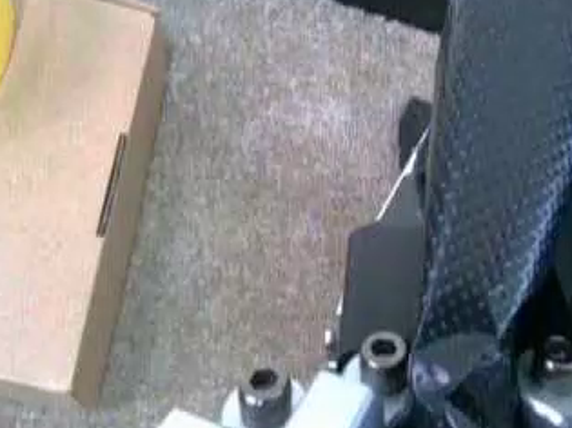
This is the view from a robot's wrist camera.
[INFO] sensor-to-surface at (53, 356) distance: 0.32 metres
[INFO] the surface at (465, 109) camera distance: 0.09 metres
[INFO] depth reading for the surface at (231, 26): 0.46 metres
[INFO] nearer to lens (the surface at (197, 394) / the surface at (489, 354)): the surface at (489, 354)
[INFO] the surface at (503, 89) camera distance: 0.09 metres
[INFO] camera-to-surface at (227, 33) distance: 0.46 metres
